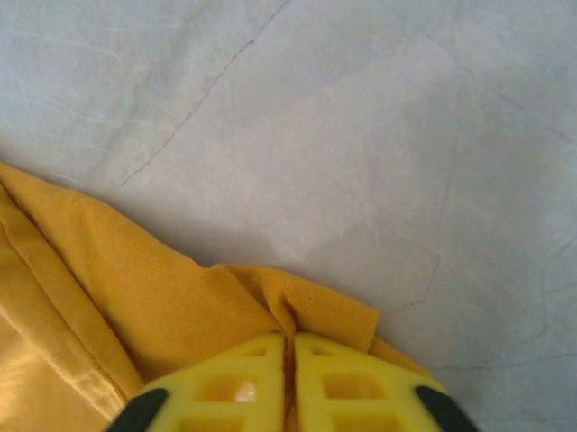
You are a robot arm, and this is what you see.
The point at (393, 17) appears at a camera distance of 0.069 meters.
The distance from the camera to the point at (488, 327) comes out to 0.074 meters.
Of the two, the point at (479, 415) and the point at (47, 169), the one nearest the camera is the point at (479, 415).
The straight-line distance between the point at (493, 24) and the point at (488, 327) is 0.059 meters.
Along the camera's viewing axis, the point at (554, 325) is 0.068 meters out.
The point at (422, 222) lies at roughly 0.075 meters from the camera.
